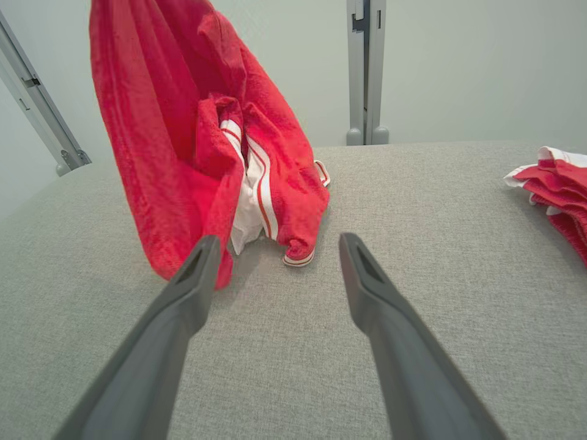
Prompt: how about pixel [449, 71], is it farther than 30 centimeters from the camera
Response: yep

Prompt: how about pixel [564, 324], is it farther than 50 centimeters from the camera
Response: nope

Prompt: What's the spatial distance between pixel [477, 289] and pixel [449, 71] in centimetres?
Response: 64.2 centimeters

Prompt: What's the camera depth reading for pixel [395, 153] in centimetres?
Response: 45.9 centimeters

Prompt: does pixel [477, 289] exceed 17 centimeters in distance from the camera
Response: yep

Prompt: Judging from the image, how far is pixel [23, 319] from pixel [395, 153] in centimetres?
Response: 51.8 centimeters

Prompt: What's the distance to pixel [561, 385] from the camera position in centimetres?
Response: 20.2 centimeters

